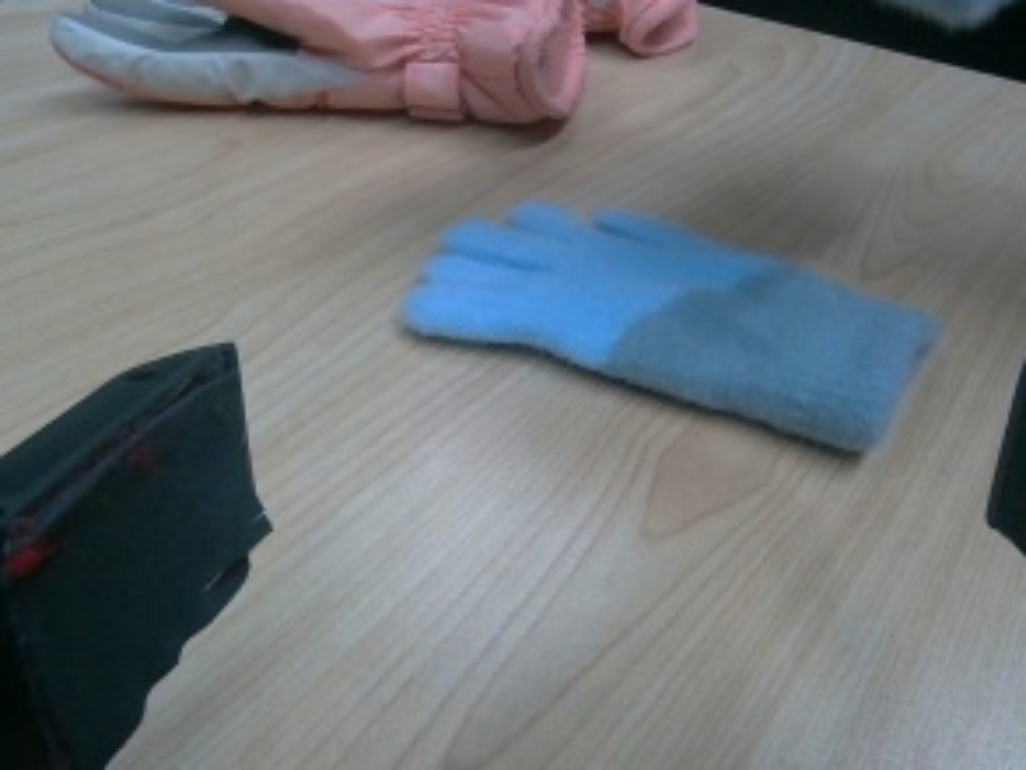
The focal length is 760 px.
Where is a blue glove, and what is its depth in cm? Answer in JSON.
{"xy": [677, 313], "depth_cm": 19.9}
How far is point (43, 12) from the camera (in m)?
0.410
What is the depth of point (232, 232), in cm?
24.1
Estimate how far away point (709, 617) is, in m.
0.143
